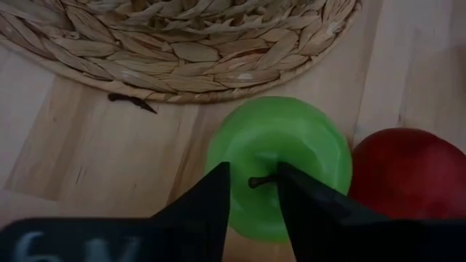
After mirroring the image left-to-right, would the dark red apple @ <408, 171> sit to the right or left of the round green apple @ <277, 164>? left
Would moving the gripper left in the camera's view bring it closer to the dark red apple @ <408, 171>? no
